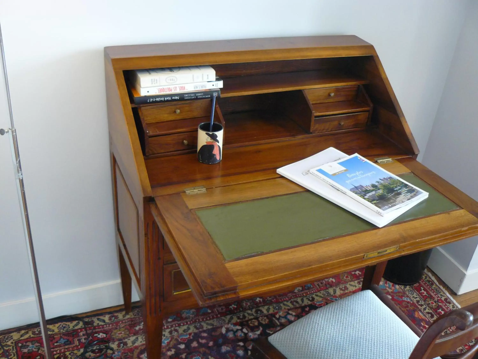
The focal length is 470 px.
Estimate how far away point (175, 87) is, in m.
1.372
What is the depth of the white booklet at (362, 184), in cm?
132.3
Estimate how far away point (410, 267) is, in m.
2.150
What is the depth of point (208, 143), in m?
1.392
